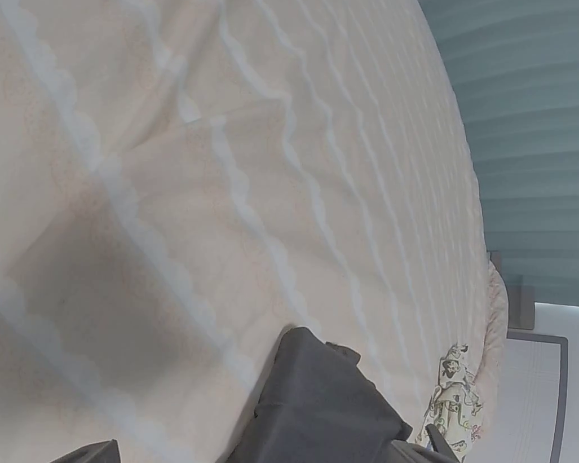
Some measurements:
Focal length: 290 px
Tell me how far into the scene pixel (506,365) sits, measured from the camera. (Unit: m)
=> 1.248 m
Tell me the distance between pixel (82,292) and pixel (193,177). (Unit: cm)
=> 9.3 cm
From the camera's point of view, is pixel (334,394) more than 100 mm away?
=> yes
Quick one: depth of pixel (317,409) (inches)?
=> 7.8 in
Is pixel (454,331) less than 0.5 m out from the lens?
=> no
